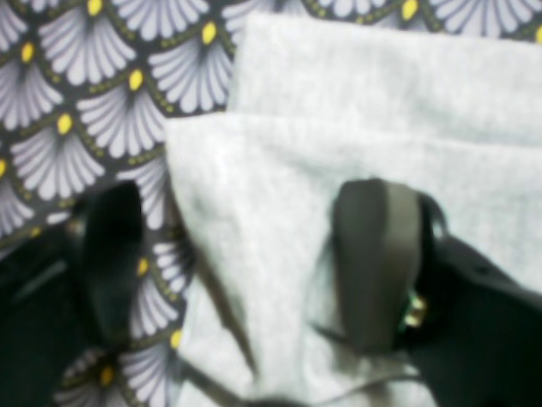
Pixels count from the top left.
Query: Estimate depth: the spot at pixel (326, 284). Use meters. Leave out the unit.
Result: 0.110
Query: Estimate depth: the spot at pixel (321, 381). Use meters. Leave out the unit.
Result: 0.121
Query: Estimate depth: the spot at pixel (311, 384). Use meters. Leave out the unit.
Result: 0.120
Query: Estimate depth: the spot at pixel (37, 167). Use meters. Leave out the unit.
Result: 0.132
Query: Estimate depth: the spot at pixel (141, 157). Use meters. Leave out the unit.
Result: 0.132
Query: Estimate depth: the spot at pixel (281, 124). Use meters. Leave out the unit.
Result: 0.120
